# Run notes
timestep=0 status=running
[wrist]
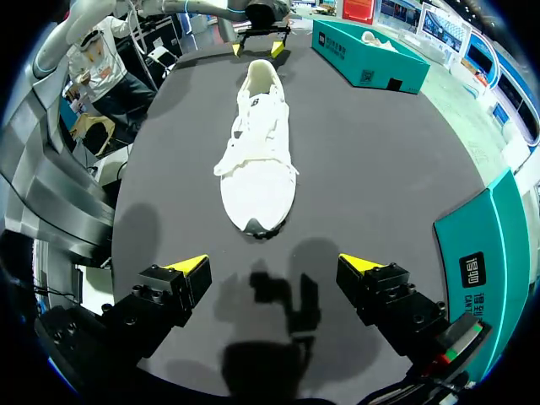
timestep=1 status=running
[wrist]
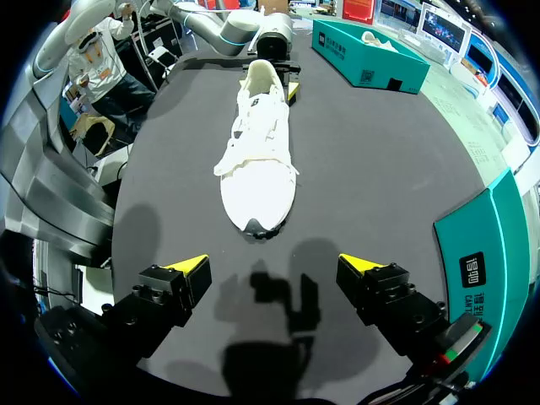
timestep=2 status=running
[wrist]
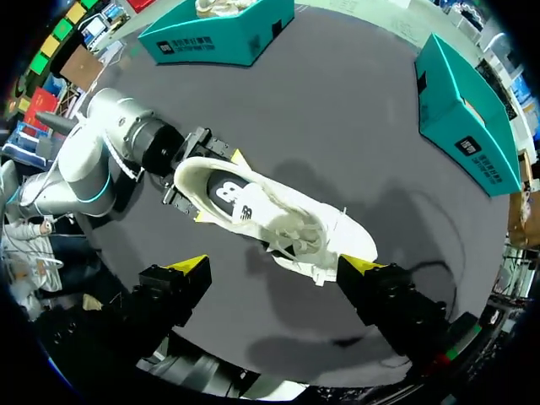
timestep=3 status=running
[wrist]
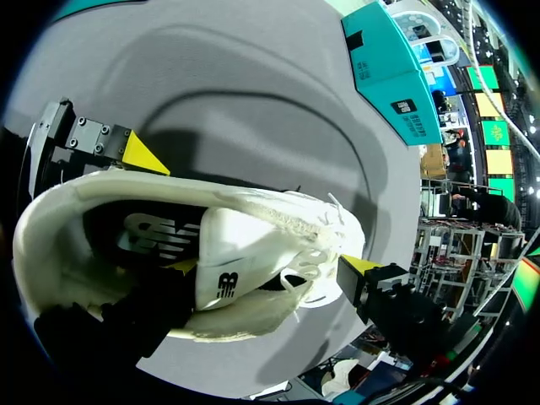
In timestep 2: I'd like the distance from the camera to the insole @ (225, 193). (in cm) 25.1
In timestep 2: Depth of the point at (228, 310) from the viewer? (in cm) 26.7
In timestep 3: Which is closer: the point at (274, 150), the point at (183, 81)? point at (183, 81)
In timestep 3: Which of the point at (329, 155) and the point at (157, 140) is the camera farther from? point at (329, 155)
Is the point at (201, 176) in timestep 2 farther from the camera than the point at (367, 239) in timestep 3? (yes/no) No.
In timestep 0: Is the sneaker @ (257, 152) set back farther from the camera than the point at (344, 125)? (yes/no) No.
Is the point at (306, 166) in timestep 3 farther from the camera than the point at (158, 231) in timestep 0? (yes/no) No.
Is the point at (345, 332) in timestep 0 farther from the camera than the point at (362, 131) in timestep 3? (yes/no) No.
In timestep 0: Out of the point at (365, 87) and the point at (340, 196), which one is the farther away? point at (365, 87)
